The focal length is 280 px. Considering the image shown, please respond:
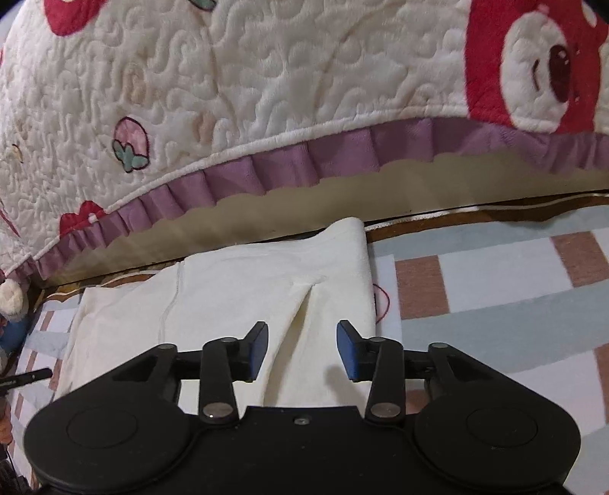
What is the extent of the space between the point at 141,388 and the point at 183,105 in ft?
0.830

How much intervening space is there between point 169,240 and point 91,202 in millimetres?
137

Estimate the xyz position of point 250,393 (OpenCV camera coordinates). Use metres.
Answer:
(-0.049, 0.108, 0.216)

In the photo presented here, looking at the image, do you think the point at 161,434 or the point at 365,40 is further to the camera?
the point at 365,40

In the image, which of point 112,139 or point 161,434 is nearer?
point 161,434

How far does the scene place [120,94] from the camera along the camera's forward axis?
20.5 cm

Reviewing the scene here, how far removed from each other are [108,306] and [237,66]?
17.13 inches

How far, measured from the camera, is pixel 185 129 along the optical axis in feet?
0.775

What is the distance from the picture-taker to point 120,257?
407 mm

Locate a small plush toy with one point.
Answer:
(11, 297)

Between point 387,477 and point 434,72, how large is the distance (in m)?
0.251

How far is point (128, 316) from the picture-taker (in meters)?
0.364

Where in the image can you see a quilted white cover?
(267, 76)

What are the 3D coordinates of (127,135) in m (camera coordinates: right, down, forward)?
(-0.202, -0.142, 0.243)

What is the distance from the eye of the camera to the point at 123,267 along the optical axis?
0.433 metres

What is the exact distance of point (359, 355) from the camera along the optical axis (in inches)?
3.89

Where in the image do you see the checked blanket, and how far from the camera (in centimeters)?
(495, 297), 21.0 centimeters

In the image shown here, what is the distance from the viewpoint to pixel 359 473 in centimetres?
4.0

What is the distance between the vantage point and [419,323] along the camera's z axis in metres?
0.224

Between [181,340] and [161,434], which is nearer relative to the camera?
[161,434]
